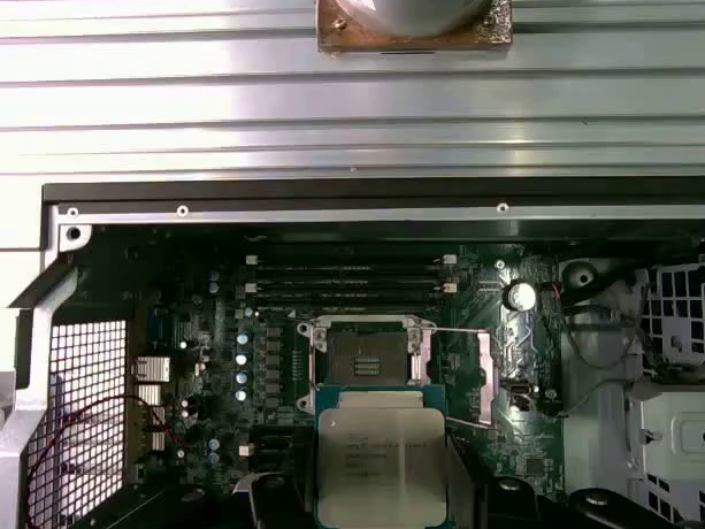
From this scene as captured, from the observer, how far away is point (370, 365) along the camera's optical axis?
0.335 meters

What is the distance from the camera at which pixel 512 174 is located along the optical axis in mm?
365

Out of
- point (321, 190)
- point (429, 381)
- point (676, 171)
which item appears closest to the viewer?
point (321, 190)

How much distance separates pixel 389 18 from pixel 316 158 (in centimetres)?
12.2

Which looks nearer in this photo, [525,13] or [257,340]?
[257,340]

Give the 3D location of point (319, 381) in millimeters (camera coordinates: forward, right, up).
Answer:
(333, -24, -86)

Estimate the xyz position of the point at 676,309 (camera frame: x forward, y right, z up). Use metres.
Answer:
(0.301, 0.215, -0.030)

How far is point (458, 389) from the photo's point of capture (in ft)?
1.095

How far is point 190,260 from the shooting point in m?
0.348

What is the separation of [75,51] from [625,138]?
0.465 m

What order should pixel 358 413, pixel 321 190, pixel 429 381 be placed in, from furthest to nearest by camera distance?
pixel 429 381
pixel 321 190
pixel 358 413

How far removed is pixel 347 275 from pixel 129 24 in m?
0.288

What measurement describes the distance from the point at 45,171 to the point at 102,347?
0.640 feet

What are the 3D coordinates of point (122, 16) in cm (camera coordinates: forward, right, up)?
(38.8, -19.8, 21.3)

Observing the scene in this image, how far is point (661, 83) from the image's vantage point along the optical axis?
1.200ft

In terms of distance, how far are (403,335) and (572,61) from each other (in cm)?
26.2

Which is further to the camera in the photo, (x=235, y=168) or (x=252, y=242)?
(x=235, y=168)

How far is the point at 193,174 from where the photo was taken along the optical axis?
37.2cm

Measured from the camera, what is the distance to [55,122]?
383 millimetres

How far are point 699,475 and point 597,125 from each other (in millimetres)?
256

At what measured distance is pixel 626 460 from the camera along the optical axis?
339mm

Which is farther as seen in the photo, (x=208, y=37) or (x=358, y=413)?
(x=208, y=37)

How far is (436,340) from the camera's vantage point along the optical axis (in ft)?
1.106
